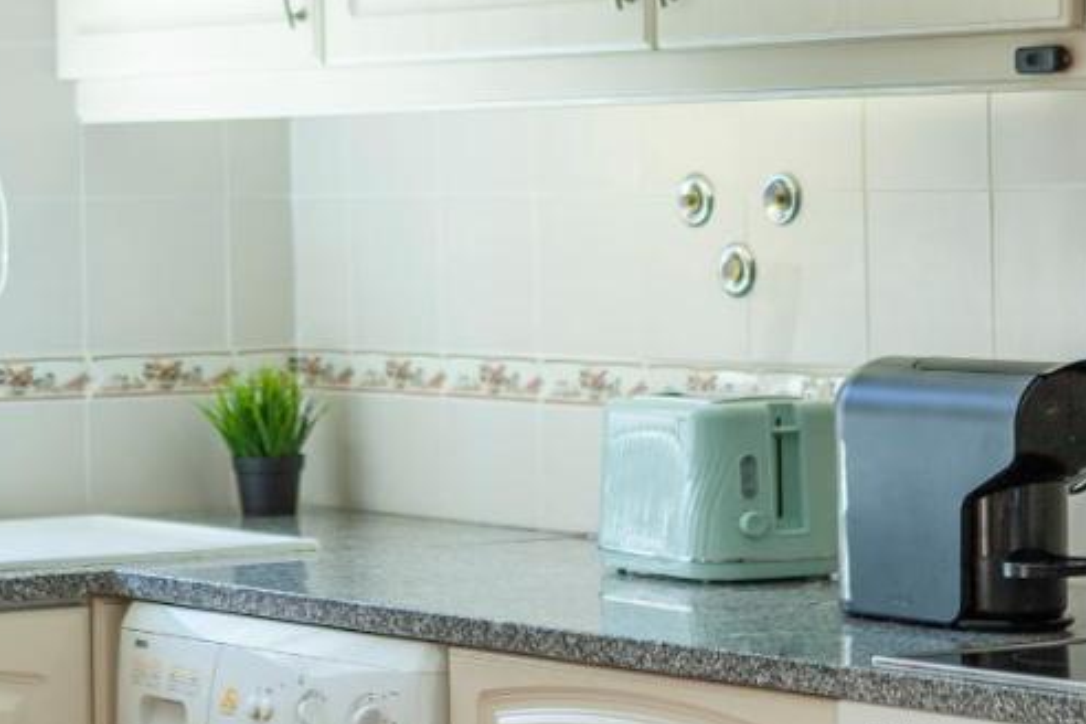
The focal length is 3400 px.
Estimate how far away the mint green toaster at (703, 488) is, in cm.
345.9
